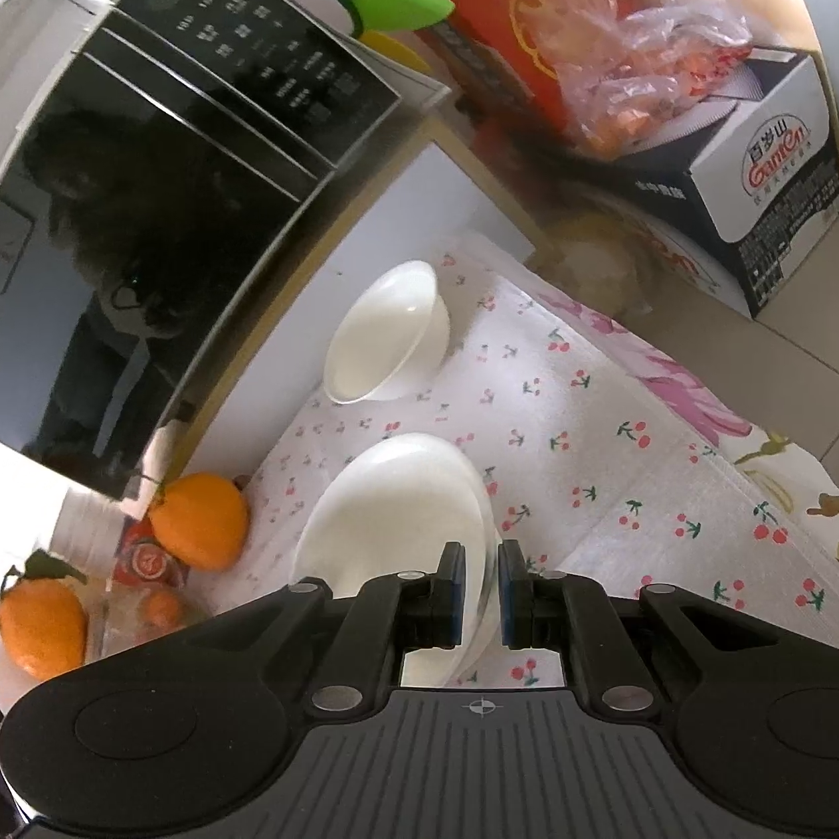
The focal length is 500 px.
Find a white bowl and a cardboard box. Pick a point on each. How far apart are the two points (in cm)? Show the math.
White bowl: pixel (384, 351), depth ≈ 37.6 cm
Cardboard box: pixel (739, 189), depth ≈ 39.4 cm
Gap across the image ≈ 36.8 cm
Depth gap = 39.4 - 37.6 = 1.8 cm
Straight-line distance = √(gap across the image² + depth gap²) = √(36.8² + 1.8²) = 36.8 cm
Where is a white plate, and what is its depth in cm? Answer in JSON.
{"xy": [410, 495], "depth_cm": 17.9}
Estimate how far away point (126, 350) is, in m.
0.325
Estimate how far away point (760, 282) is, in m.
0.487
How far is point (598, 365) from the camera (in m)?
0.246
